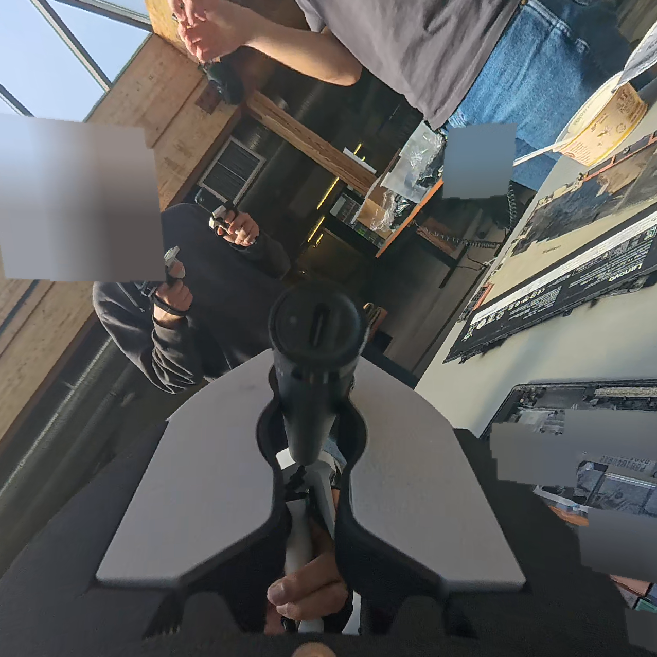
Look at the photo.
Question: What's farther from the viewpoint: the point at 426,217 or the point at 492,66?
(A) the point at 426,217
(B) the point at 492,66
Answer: A

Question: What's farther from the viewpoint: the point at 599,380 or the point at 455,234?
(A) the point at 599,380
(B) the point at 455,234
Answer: B

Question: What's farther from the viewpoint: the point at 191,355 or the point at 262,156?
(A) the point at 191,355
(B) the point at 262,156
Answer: B

